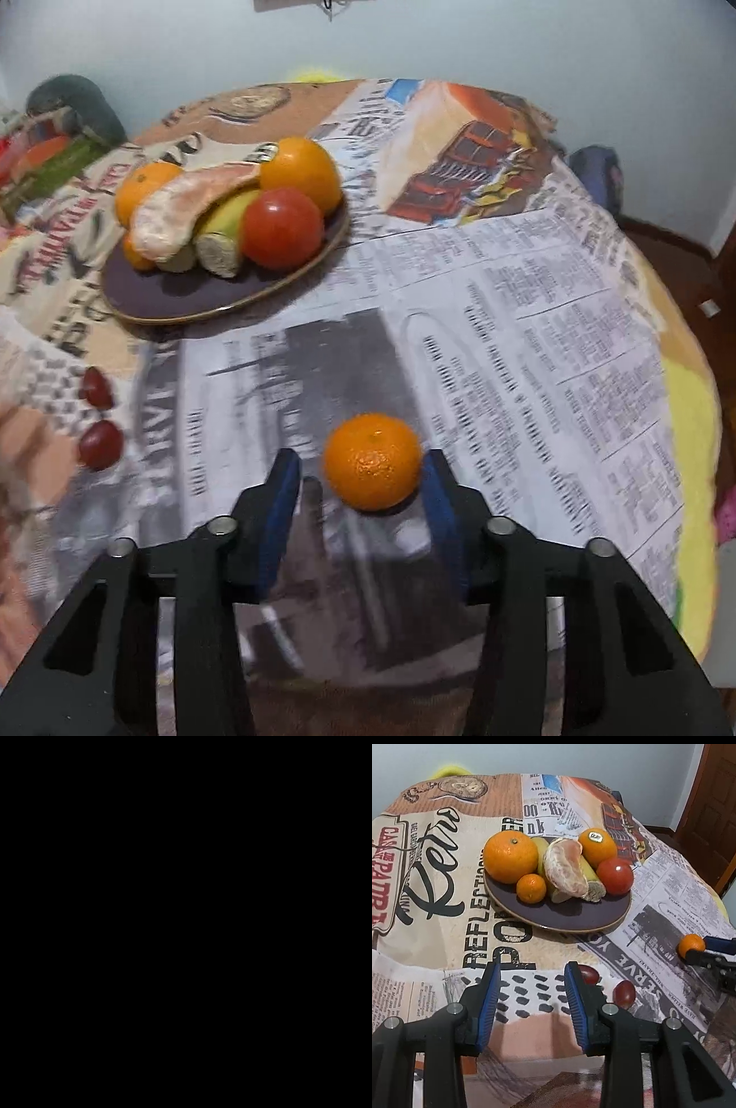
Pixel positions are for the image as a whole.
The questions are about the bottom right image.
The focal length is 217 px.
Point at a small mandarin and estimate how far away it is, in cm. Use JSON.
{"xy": [531, 887], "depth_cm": 23.3}
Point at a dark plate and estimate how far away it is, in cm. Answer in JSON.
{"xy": [568, 915], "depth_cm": 24.9}
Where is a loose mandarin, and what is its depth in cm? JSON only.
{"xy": [691, 945], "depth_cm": 20.6}
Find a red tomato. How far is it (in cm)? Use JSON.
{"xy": [614, 876], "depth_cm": 25.0}
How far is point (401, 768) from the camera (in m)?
0.86
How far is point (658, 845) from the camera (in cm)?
40.6
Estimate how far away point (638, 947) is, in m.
0.23
